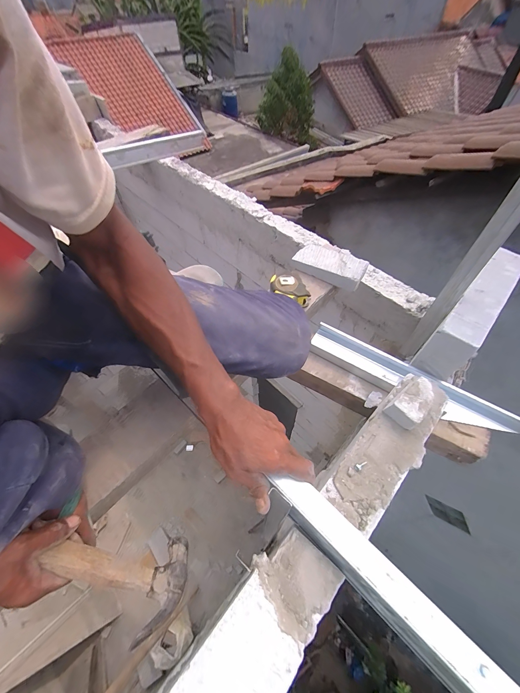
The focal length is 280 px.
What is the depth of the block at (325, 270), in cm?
68.5
